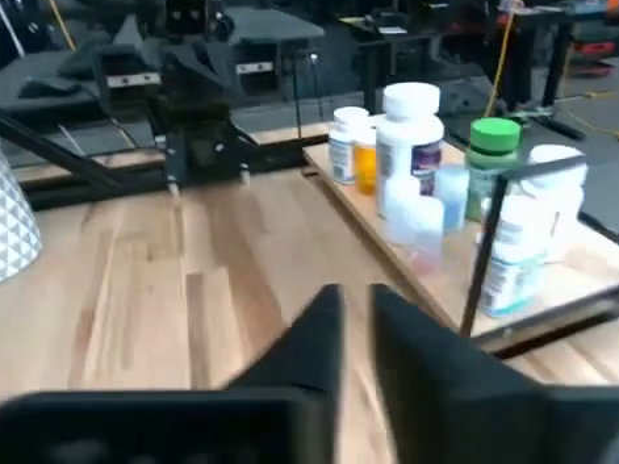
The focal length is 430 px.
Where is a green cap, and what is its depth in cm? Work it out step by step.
Position in the image: (494, 133)
Edges: (470, 132), (520, 138)
Span in the image = √((520 - 470)² + (138 - 132)²) = 50 px
Physical span ≈ 4.3 cm
Depth = focal length · physical span / span in the image = 430 · 4.3 / 50 = 37.0 cm
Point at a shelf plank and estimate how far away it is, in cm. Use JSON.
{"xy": [599, 267], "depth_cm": 36.5}
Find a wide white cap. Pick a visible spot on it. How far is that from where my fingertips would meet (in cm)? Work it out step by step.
Where the fingertips would meet: pixel (363, 299), depth ≈ 10.9 cm
Wide white cap: pixel (410, 97), depth ≈ 38.0 cm
Forward = object depth - fingertip depth = 38.0 - 10.9 = 27.1 cm
Right of the fingertips ≈ 6.8 cm
Down from the fingertips ≈ -13.4 cm
Distance = √(forward² + right² + down²) = √(27.1² + 6.8² + (-13.4)²) = 31.0 cm
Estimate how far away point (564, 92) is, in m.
3.518
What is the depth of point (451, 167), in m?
0.406
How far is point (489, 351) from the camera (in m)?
0.351
